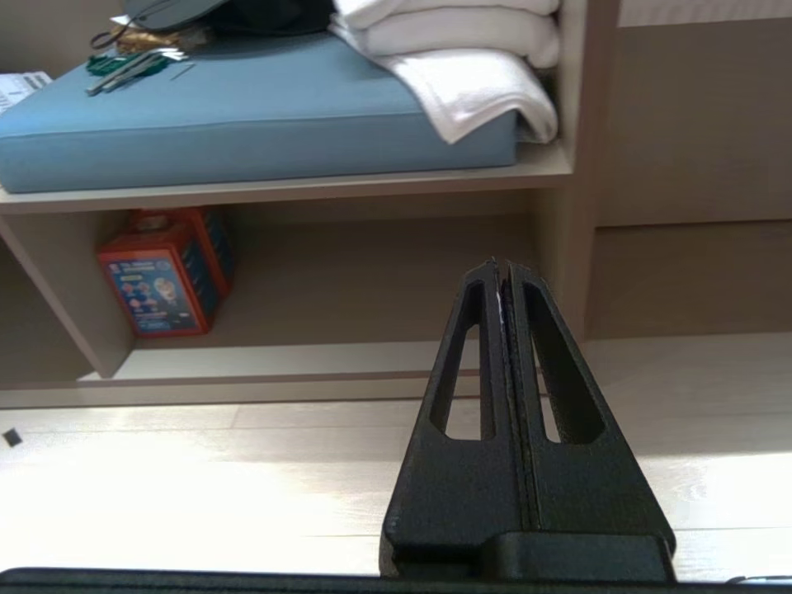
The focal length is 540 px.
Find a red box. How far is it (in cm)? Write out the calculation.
Location: (157, 269)
Opposite edges: (135, 223), (190, 334)
Span in the image = √((190 − 135)² + (334 − 223)²) = 124 px
Real span ≈ 21.8 cm
Depth = focal length × real span / span in the image = 540 × 21.8 / 124 = 94.9 cm
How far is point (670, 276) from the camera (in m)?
1.166
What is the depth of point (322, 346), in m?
0.964
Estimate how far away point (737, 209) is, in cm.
128.1
